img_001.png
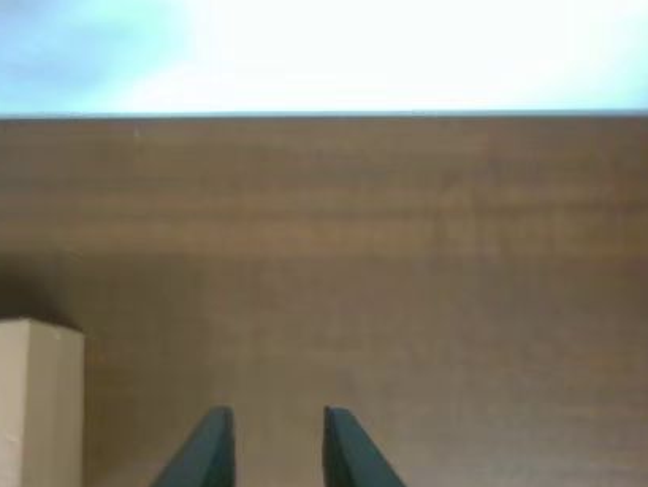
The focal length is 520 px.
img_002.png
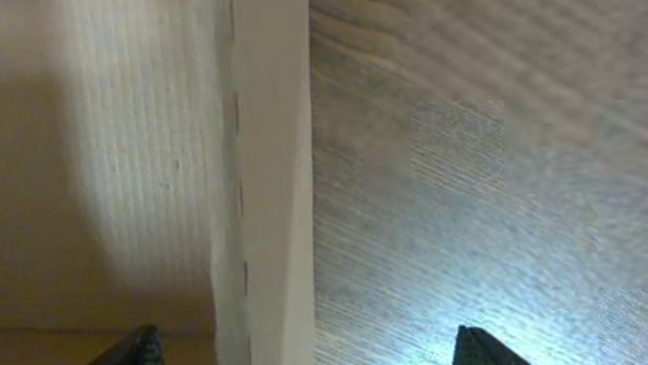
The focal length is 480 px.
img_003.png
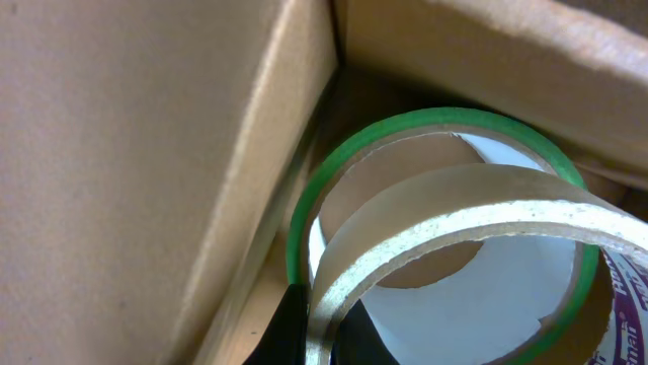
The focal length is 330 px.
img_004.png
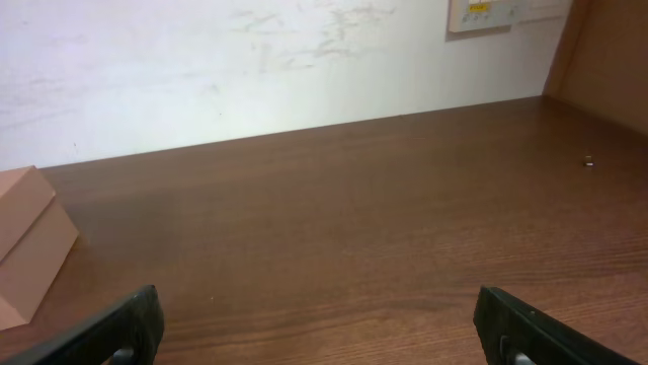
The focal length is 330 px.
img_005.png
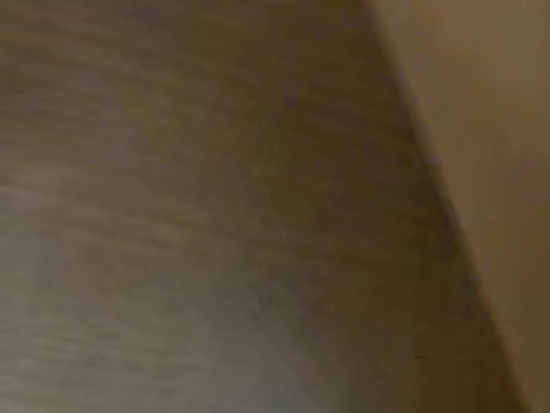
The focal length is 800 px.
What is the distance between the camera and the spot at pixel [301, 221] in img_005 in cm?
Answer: 14.5 centimetres
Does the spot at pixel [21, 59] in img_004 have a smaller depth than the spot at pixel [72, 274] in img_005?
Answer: nope
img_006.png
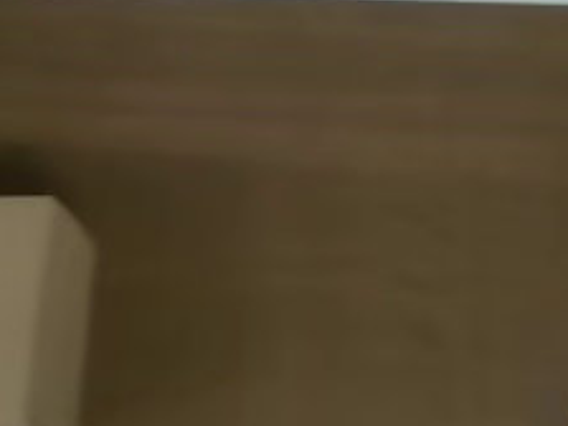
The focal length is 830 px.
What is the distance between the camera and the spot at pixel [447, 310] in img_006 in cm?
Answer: 57.6 centimetres
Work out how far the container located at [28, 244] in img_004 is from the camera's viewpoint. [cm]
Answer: 32.7 centimetres
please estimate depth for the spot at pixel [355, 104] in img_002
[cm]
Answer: 15.1 centimetres
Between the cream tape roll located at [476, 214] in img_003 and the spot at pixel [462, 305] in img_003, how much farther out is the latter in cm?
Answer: 7.0 centimetres
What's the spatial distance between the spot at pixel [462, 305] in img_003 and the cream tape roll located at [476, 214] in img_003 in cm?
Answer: 8.7 centimetres
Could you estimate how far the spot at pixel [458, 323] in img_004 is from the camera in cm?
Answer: 26.5 centimetres
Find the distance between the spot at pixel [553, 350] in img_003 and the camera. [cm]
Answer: 11.4 centimetres
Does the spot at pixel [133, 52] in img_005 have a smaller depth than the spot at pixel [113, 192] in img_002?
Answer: yep
